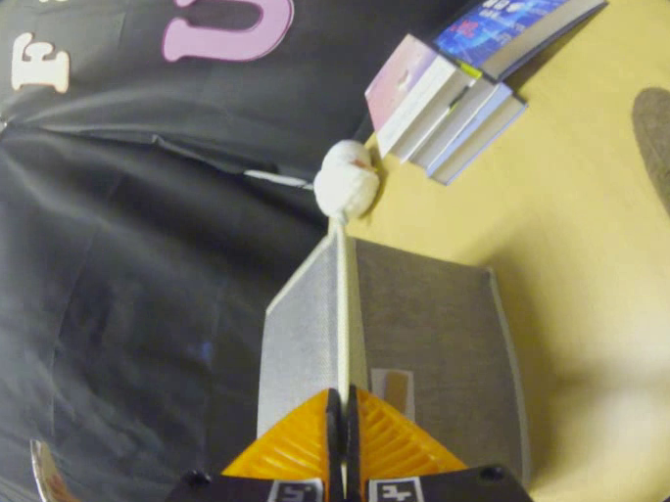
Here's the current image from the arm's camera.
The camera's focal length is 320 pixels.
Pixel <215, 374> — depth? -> That's 25.5 inches.
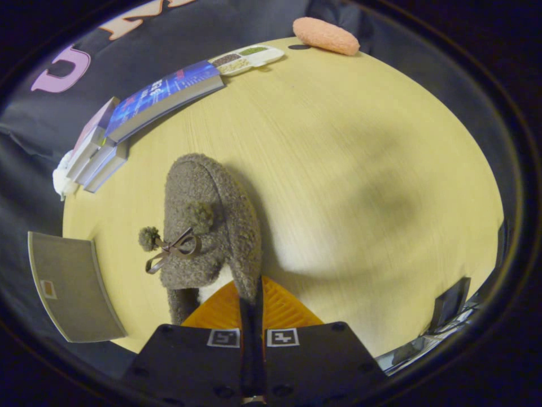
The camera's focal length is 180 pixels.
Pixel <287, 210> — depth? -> That's 7.5 inches.
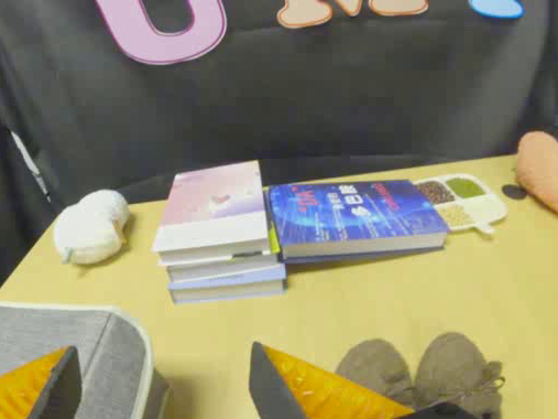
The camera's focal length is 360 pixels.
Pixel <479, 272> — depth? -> That's 18.9 inches.
